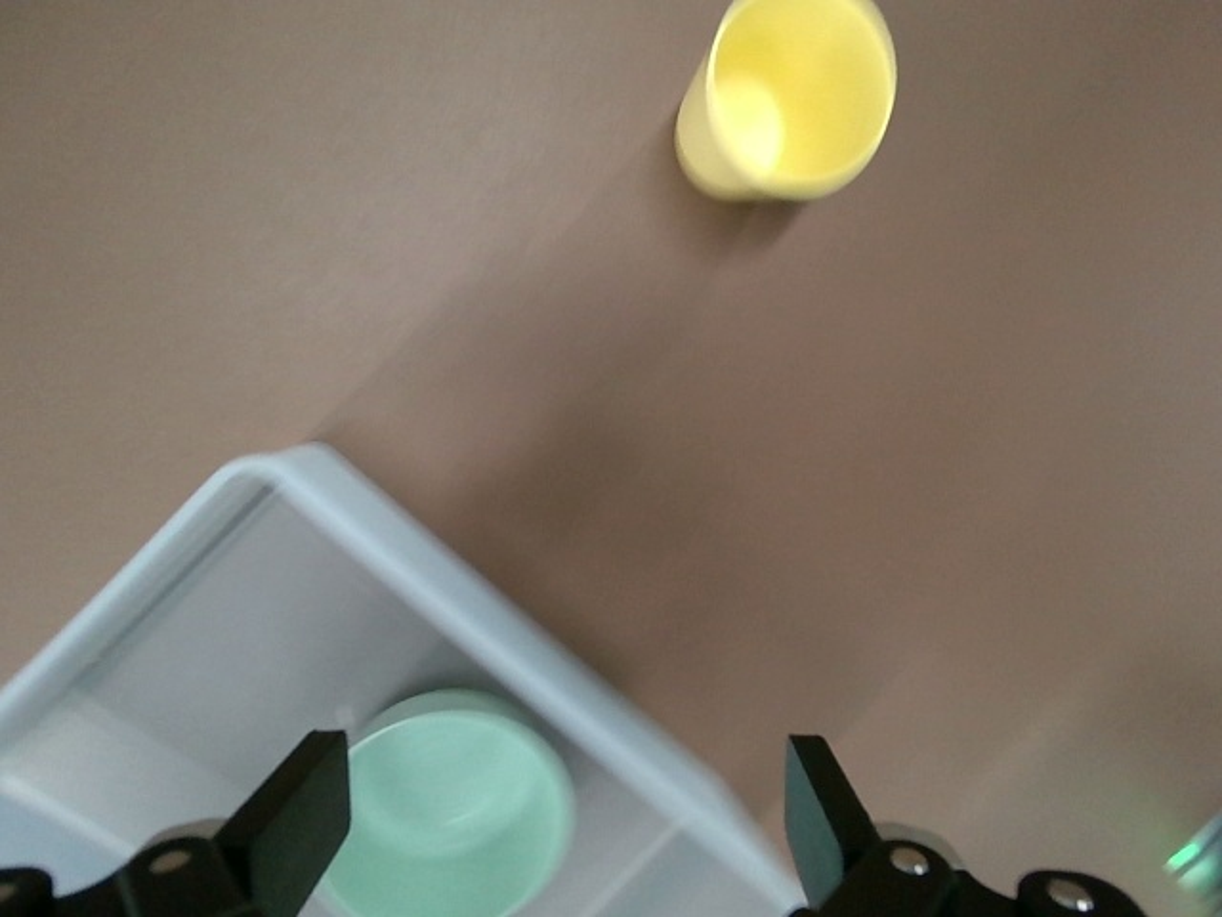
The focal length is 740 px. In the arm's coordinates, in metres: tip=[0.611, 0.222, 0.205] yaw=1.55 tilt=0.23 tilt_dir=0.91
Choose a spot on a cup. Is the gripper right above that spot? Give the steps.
Cup: at (791, 94)
Going straight down, the gripper lands at: (517, 498)
Offset right in the picture ≈ 0.134 m
Offset up in the picture ≈ 0.188 m
Picture right, in the arm's axes = (cos(yaw), sin(yaw)) = (cos(1.55), sin(1.55)) = (0.021, 1.000)
Picture up, in the arm's axes = (-sin(yaw), cos(yaw)) = (-1.000, 0.021)
Move = offset right × picture right + offset up × picture up = 0.134 × (0.021, 1.000) + 0.188 × (-1.000, 0.021) = (-0.185, 0.138) m
New position = tip + move = (0.611, 0.222) + (-0.185, 0.138) = (0.426, 0.360) m
Distance to move = √((-0.185)² + 0.138²) = 0.231 m
Lined up (within 0.02 m)? 0.231 ≥ 0.02, so no
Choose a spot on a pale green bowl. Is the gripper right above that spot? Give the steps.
Pale green bowl: at (461, 831)
Going straight down, the gripper lands at: (517, 498)
Offset right in the picture ≈ -0.040 m
Offset up in the picture ≈ -0.184 m
Picture right, in the arm's axes = (cos(yaw), sin(yaw)) = (cos(1.55), sin(1.55)) = (0.021, 1.000)
Picture up, in the arm's axes = (-sin(yaw), cos(yaw)) = (-1.000, 0.021)
Move = offset right × picture right + offset up × picture up = -0.040 × (0.021, 1.000) + (-0.184) × (-1.000, 0.021) = (0.183, -0.044) m
New position = tip + move = (0.611, 0.222) + (0.183, -0.044) = (0.794, 0.178) m
Distance to move = √(0.183² + (-0.044)²) = 0.188 m
Lined up (within 0.02 m)? 0.188 ≥ 0.02, so no
